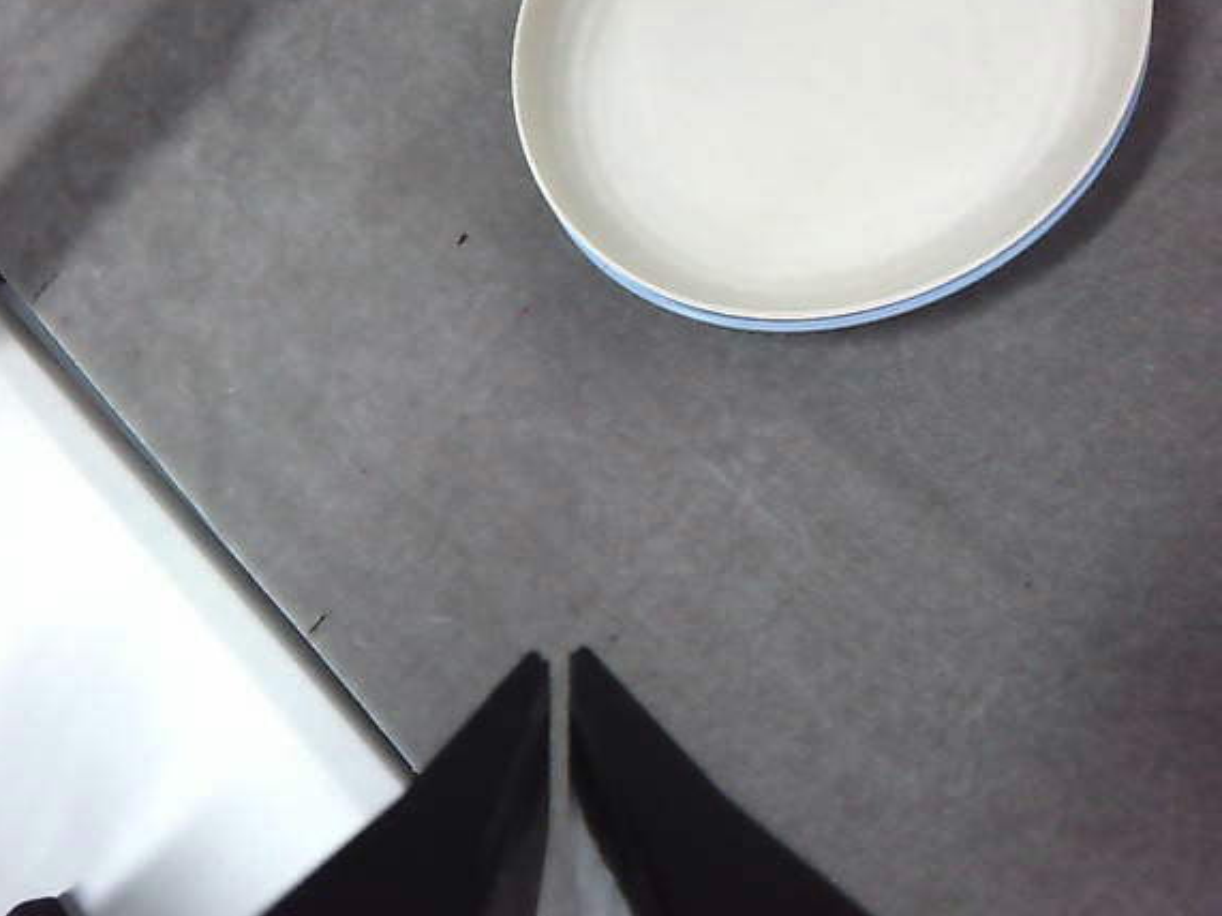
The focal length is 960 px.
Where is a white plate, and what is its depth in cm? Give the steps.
Position in the image: (835, 114)
Edges: (518, 135), (1120, 135)
Size in the image = 1120 - 518 = 602 px
Real size ≈ 18.9 cm
Distance from the camera = focal length * real size / size in the image = 960 * 18.9 / 602 = 30.1 cm
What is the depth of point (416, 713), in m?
0.335
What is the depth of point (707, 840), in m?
0.078
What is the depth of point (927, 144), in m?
0.318
